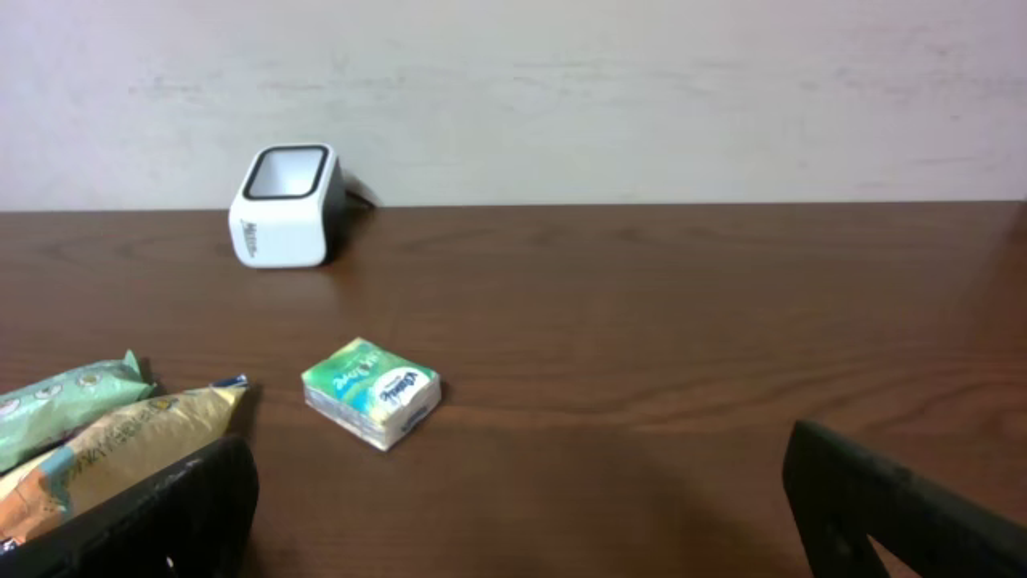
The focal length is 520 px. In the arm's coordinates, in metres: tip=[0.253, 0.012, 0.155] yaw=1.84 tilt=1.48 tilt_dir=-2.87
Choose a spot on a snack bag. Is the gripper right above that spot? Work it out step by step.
Snack bag: pixel (44, 410)
Spot straight below the gripper: below the picture
Gap right in the picture ~ -0.271 m
Gap up in the picture ~ 0.154 m
Picture right, in the arm's axes = (cos(yaw), sin(yaw)) = (cos(1.84), sin(1.84)) = (-0.266, 0.964)
Picture up, in the arm's axes = (-sin(yaw), cos(yaw)) = (-0.964, -0.266)
Move = gap right * picture right + gap up * picture up = -0.271 * (-0.266, 0.964) + 0.154 * (-0.964, -0.266) = (-0.076, -0.302) m
Target = tip + move = (0.253, 0.012) + (-0.076, -0.302) = (0.177, -0.290) m
Length of the move = sqrt((-0.076)**2 + (-0.302)**2) = 0.311 m
Lined up (within 0.02 m)? 0.311 >= 0.02, so no
